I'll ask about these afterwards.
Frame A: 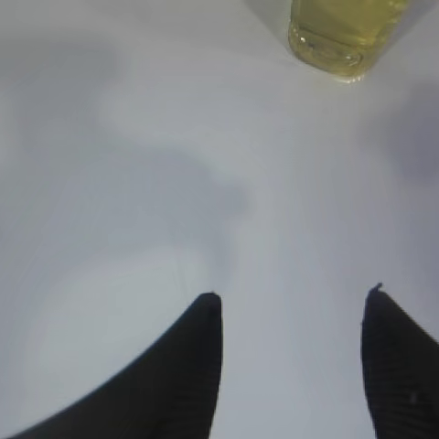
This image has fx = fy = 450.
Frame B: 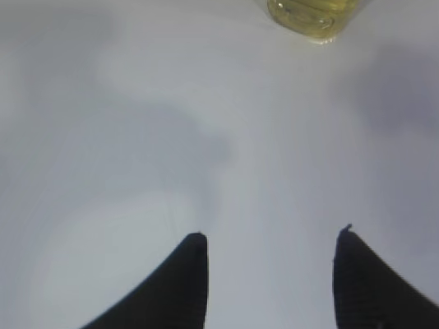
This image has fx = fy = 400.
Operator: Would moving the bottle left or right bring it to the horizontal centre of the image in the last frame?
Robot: Left
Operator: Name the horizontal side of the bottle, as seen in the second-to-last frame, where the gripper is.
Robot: Left
